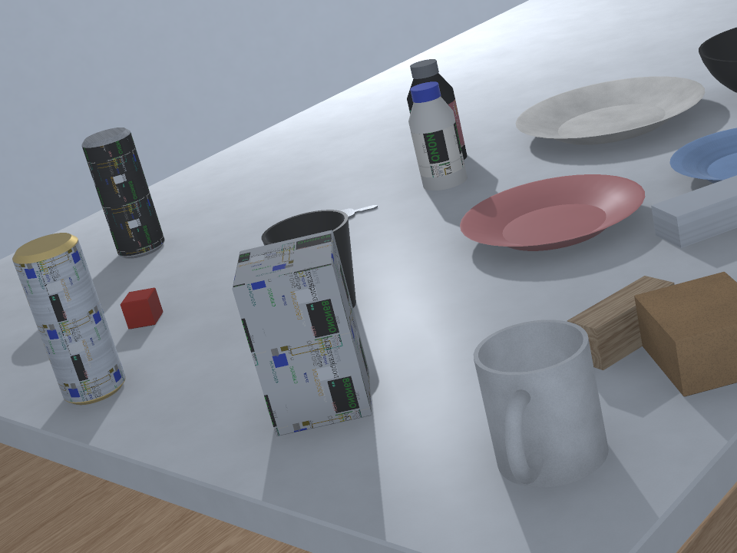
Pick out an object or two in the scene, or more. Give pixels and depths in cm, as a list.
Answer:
- plate (610,110): 138.6 cm
- box (692,332): 76.9 cm

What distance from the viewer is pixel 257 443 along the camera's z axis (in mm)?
856

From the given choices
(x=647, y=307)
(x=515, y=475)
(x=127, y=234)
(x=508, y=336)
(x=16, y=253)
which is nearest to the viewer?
(x=515, y=475)

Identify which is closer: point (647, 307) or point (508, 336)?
point (508, 336)

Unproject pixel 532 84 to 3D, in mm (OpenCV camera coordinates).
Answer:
(215, -252, 1587)

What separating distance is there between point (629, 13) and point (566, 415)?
1267 millimetres

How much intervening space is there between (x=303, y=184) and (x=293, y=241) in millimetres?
545

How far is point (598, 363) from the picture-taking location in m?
0.84

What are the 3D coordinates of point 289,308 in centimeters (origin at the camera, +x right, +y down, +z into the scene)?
(-5.4, 2.2, 82.2)

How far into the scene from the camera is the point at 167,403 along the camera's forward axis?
3.119ft

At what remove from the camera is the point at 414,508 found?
0.73m

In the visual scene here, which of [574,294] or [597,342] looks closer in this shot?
[597,342]

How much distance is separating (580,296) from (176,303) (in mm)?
401

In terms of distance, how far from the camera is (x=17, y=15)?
13.820 feet

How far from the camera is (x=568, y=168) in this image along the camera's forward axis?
49.04 inches

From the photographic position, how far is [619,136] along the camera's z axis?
1272mm

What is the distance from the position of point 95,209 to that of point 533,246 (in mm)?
3624

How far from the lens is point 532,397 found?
69.8 centimetres
